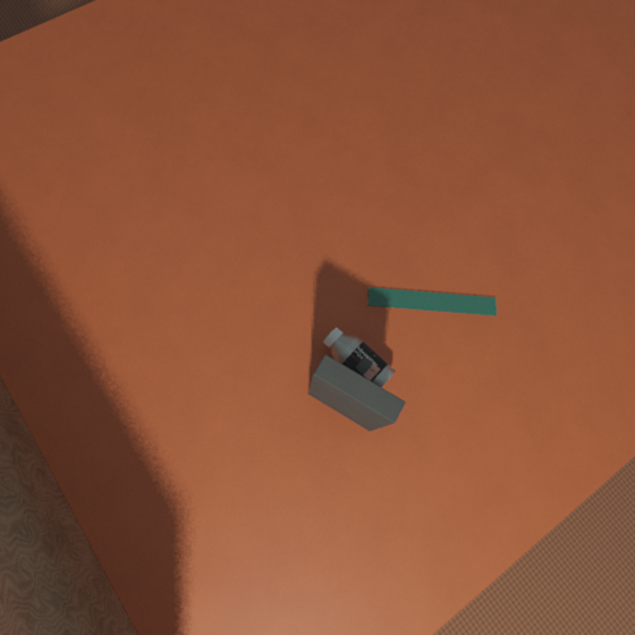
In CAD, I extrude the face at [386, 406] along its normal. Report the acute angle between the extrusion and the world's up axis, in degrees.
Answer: 0 degrees
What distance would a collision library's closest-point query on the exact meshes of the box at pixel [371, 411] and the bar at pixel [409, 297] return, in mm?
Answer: 141 mm
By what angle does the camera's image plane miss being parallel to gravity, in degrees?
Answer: 73 degrees
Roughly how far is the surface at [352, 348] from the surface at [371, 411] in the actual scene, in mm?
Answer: 150 mm
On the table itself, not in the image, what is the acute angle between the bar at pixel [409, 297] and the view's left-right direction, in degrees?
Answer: 4 degrees
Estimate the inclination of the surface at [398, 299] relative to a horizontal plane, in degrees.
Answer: 0 degrees
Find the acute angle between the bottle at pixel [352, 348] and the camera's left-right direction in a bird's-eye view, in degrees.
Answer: 43 degrees
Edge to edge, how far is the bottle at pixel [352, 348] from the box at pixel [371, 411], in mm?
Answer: 13 mm
